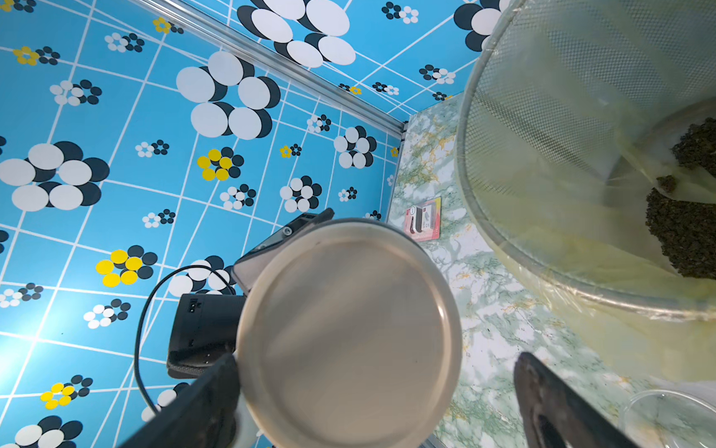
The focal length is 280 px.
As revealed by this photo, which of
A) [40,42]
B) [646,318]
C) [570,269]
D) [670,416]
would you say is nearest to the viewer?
[646,318]

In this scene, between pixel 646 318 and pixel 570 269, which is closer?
pixel 646 318

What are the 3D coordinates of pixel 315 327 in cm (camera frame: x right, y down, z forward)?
(-1.4, 3.2, 9.5)

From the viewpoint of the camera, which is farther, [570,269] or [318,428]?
[570,269]

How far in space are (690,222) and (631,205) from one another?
5.2cm

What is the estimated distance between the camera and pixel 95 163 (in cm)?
61.7

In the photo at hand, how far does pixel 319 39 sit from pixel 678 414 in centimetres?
80.9

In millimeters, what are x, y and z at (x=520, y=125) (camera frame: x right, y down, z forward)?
(168, -95, 280)

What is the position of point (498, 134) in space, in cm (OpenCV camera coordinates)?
(14.0, -8.3, 27.0)

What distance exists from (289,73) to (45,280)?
0.69 m

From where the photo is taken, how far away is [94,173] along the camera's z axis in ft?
2.03

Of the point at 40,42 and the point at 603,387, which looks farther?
the point at 40,42

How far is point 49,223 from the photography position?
0.59 m

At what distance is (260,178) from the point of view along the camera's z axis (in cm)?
77.0

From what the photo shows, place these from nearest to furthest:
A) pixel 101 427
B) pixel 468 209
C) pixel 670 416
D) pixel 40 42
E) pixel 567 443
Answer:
pixel 567 443
pixel 468 209
pixel 670 416
pixel 40 42
pixel 101 427

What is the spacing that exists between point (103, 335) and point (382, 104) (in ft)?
2.86

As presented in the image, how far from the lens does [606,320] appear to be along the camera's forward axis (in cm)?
14.9

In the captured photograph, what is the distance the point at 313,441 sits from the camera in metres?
0.09

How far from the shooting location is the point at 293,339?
0.312 feet

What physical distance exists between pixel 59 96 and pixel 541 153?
34.46 inches

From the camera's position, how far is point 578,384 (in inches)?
14.31

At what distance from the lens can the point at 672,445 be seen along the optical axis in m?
0.29

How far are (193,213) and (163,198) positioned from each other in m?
0.07
